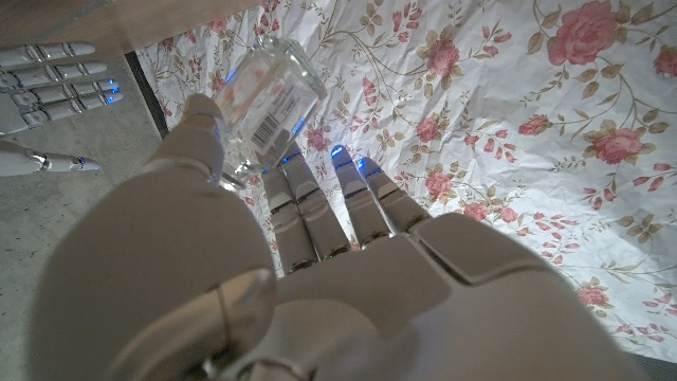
[request] Estimate the distance that separates the surface at (436, 38) and the surface at (399, 26).
[reply] approx 74mm
[request] Along the viewing direction, how far away is the surface at (405, 105)?
[reply] 517mm.
[request] Between the surface at (68, 18) and the surface at (147, 21), how much farther out is the latter?
[reply] Roughly 90mm farther from the camera.
[request] Measure the surface at (405, 105) to the surface at (114, 153), straight line.
[reply] Close to 909mm.
[request] What is the depth value of the surface at (105, 189)?
[reply] About 750mm from the camera.
[request] Calculate the distance from the surface at (147, 21) to the surface at (105, 189).
[reply] approx 528mm
